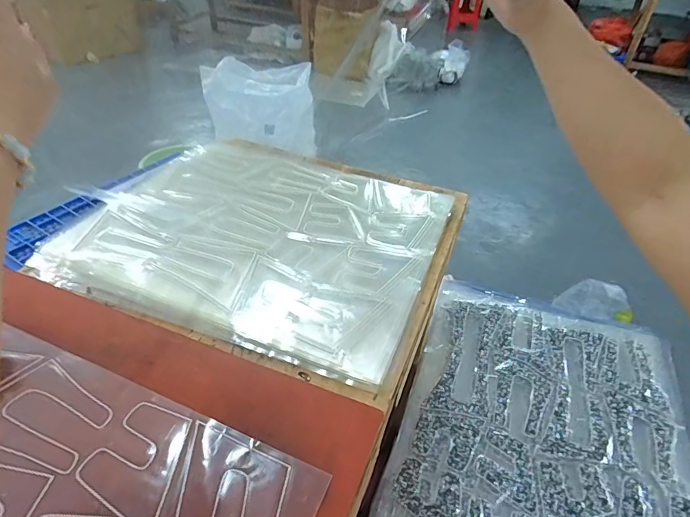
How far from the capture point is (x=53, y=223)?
116.5cm

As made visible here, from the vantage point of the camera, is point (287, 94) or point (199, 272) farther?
point (287, 94)

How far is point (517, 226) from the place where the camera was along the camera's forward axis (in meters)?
2.02

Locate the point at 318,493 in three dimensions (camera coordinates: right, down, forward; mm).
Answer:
(-26, 232, 424)

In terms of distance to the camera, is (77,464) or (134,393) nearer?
(77,464)

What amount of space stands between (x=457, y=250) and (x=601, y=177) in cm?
143.8

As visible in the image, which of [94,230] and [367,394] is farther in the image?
[94,230]

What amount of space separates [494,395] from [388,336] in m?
0.32

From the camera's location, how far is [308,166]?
2.898 feet

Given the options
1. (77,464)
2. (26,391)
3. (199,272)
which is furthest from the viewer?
(199,272)

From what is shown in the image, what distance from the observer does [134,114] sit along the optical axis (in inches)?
95.66

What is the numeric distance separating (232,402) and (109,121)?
2.40 metres

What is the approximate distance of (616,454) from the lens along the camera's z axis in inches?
26.97

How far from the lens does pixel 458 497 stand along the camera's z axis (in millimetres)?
635

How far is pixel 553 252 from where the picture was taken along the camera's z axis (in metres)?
1.87

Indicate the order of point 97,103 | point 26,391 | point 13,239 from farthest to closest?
1. point 97,103
2. point 13,239
3. point 26,391

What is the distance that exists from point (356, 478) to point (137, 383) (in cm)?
27.2

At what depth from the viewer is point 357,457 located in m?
0.46

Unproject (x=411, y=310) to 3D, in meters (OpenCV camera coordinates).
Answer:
(0.095, 0.075, 0.614)

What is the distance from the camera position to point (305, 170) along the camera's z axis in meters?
0.87

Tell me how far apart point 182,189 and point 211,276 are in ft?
0.83

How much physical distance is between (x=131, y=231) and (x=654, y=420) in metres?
0.94

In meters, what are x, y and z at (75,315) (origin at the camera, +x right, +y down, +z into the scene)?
(-0.359, 0.075, 0.571)
